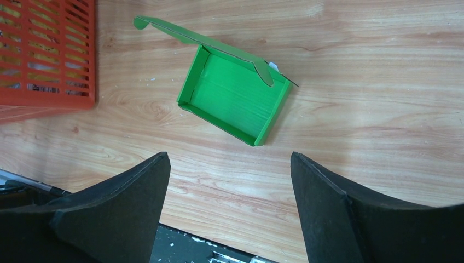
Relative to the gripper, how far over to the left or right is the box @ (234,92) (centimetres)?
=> right 1.1 cm
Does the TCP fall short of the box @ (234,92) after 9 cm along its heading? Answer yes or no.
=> yes
